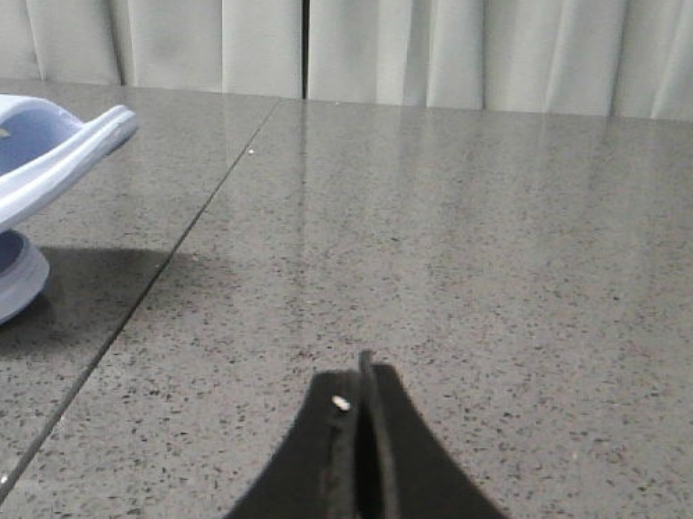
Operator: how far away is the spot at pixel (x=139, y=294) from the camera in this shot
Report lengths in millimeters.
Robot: Close to 333 millimeters.
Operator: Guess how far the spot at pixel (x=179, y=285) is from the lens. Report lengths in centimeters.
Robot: Somewhere near 34.4 centimeters.
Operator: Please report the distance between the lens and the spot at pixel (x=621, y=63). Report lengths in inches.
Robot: Maybe 27.5 inches.
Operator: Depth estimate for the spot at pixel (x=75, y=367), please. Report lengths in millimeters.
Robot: Somewhere near 280 millimeters.
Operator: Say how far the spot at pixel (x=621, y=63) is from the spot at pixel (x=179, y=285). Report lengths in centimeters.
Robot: Roughly 55.2 centimeters.
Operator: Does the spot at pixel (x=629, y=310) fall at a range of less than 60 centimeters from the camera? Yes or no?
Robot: yes
